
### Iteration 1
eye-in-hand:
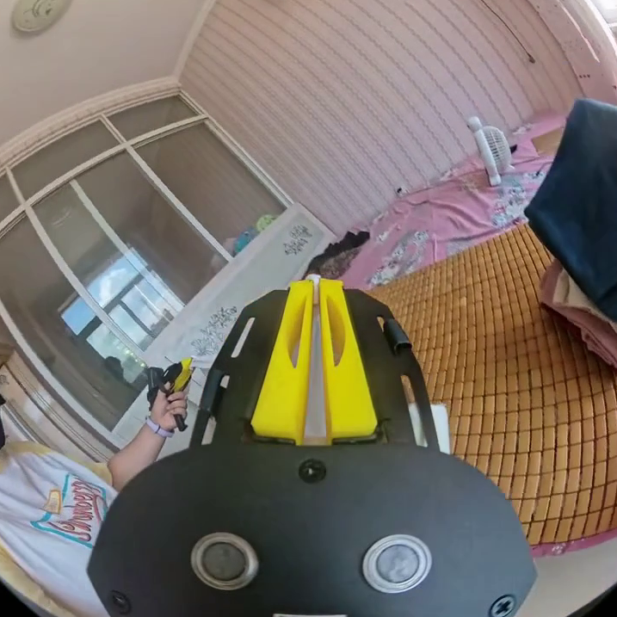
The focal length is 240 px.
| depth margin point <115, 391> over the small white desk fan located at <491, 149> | 49.4 cm |
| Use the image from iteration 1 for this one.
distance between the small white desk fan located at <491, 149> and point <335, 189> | 136.3 cm |
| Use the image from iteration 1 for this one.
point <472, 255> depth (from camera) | 65.0 cm |

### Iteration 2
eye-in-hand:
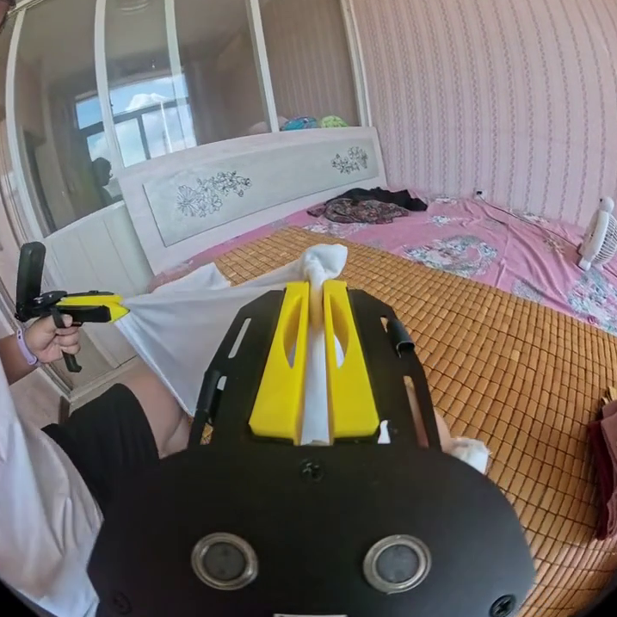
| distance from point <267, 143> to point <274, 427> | 138.5 cm |
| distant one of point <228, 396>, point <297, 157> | Point <297, 157> |
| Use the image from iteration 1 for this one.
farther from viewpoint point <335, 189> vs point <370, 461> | Point <335, 189> |
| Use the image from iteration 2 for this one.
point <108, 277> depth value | 95.0 cm |
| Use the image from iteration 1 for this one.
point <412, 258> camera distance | 93.2 cm |
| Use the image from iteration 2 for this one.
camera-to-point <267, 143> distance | 108.8 cm |
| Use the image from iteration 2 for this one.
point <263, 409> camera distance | 6.6 cm |
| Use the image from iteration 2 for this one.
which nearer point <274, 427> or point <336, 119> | Point <274, 427> |
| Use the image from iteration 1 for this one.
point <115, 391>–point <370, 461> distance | 171.5 cm |
